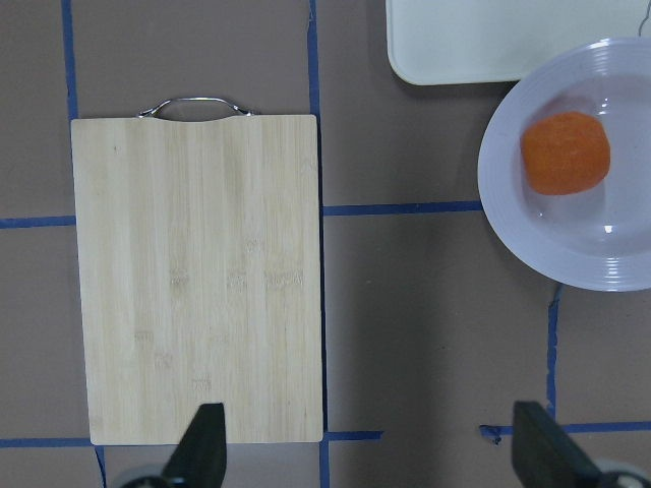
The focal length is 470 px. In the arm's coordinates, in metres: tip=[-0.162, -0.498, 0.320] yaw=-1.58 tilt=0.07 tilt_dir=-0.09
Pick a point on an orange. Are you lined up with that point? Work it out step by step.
Orange: at (566, 146)
Going straight down, the gripper lands at: (341, 287)
Gap right in the image ≈ 0.205 m
Gap up in the image ≈ 0.129 m
Image right, in the arm's axes = (cos(yaw), sin(yaw)) = (cos(-1.58), sin(-1.58)) = (-0.009, -1.000)
Image up, in the arm's axes = (-sin(yaw), cos(yaw)) = (1.000, -0.009)
Move = gap right × image right + gap up × image up = 0.205 × (-0.009, -1.000) + 0.129 × (1.000, -0.009) = (0.127, -0.206) m
Target = tip + move = (-0.162, -0.498) + (0.127, -0.206) = (-0.035, -0.704) m
Length of the move = √(0.127² + (-0.206)²) = 0.242 m
Lined up (within 0.02 m)? 0.242 ≥ 0.02, so no
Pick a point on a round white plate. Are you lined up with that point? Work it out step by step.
Round white plate: at (586, 239)
Going straight down, the gripper lands at: (341, 287)
Gap right in the image ≈ 0.246 m
Gap up in the image ≈ 0.043 m
Image right, in the arm's axes = (cos(yaw), sin(yaw)) = (cos(-1.58), sin(-1.58)) = (-0.009, -1.000)
Image up, in the arm's axes = (-sin(yaw), cos(yaw)) = (1.000, -0.009)
Move = gap right × image right + gap up × image up = 0.246 × (-0.009, -1.000) + 0.043 × (1.000, -0.009) = (0.041, -0.246) m
Target = tip + move = (-0.162, -0.498) + (0.041, -0.246) = (-0.121, -0.744) m
Length of the move = √(0.041² + (-0.246)²) = 0.249 m
Lined up (within 0.02 m)? 0.249 ≥ 0.02, so no
